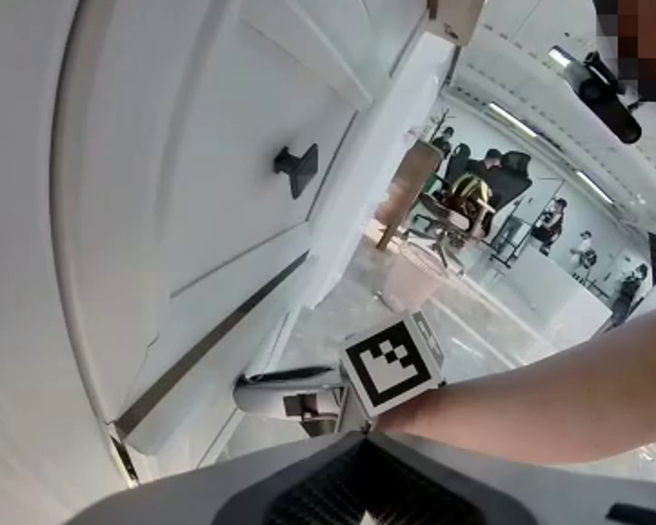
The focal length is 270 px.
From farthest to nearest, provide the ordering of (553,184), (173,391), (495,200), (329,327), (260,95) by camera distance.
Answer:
(553,184) > (495,200) > (329,327) > (173,391) > (260,95)

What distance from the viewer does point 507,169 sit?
2.14 m

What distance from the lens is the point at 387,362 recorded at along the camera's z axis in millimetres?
197

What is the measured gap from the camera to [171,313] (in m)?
0.13

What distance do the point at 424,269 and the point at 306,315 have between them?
22.75 inches

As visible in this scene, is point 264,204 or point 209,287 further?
point 264,204

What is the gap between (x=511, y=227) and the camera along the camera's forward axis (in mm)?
4394

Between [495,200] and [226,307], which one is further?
[495,200]

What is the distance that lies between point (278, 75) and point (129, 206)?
90 millimetres

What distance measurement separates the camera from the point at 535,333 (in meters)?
2.07

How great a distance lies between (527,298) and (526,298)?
0.10 meters

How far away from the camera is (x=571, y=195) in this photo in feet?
13.94

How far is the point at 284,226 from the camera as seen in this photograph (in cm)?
25.6

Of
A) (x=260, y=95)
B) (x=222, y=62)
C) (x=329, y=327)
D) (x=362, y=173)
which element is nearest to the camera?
(x=222, y=62)

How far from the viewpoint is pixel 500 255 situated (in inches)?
173.74

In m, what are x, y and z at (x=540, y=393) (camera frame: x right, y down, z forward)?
(0.161, 0.097, 0.156)

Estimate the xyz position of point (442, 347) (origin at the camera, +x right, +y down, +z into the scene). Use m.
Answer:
(0.540, 0.400, 1.181)

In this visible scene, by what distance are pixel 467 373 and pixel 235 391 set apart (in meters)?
1.17

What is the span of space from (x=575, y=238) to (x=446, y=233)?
4382 mm

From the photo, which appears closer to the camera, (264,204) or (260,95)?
(260,95)

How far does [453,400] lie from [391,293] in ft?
3.65

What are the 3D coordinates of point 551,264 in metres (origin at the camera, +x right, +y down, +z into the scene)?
(3.110, -0.063, 3.122)

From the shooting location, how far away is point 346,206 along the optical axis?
85.7 centimetres
